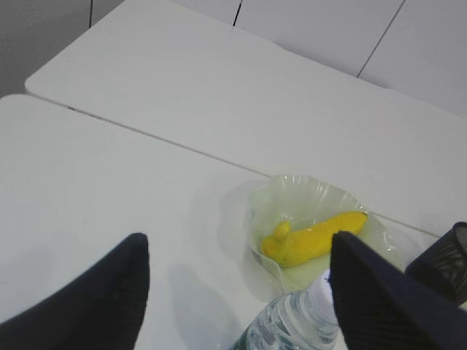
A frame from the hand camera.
<question>Along the approach axis, how far is the bottle located at (299, 321) ahead of the jaws, in millimeters? Return JSON.</question>
<answer>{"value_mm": 93}</answer>
<question>Going 200 mm along the direction the fingers point: short of the pale green plate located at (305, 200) still? Return JSON.</question>
<answer>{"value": true}</answer>
<question>Is the bottle located at (299, 321) located on the left relative to the gripper in this image? Return JSON.</question>
<answer>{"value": false}</answer>
<question>Vertical offset of the bottle located at (299, 321) w.r.t. gripper axis, gripper frame. Use millimeters. Return JSON. Count down as positive.</question>
<answer>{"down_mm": 119}</answer>
<question>Would a move to the left bring the gripper in line with the pale green plate? Return JSON.</question>
<answer>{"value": false}</answer>
